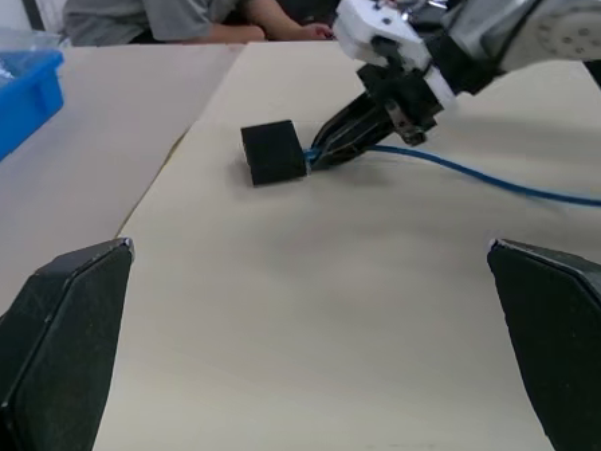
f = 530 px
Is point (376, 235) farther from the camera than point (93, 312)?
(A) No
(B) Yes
B
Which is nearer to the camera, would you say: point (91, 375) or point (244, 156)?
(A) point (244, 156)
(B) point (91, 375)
B
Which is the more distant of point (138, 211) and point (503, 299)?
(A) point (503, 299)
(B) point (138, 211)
B
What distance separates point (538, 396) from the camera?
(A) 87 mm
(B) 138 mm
A
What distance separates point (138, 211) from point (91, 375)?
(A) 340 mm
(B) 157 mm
A
